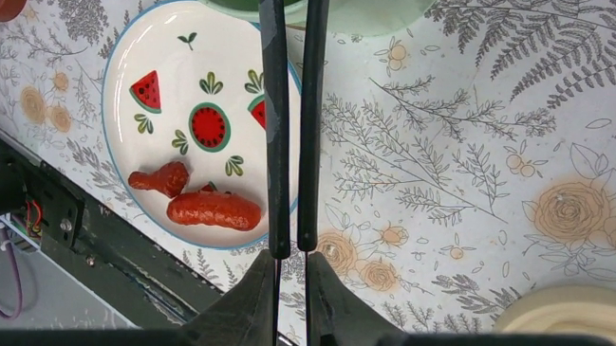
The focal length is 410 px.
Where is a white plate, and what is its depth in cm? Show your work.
Position in the image: (183, 41)
Endpoints: (178, 0), (189, 243)
Size in the image = √((189 − 178)² + (243 − 0)²) = 243 px
Actual size ≈ 20.2 cm
Depth = focal length × actual size ÷ size in the image = 410 × 20.2 ÷ 243 = 34.1 cm
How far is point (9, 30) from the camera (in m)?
0.415
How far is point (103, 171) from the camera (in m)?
0.425
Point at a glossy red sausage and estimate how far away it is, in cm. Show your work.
Position in the image: (209, 207)
Endpoints: (212, 225), (216, 192)
Size in the image = √((216 − 212)² + (225 − 192)²) = 33 px
Actual size ≈ 2.8 cm
Depth = focal length × actual size ÷ size in the image = 410 × 2.8 ÷ 33 = 34.8 cm
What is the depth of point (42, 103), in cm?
43.0
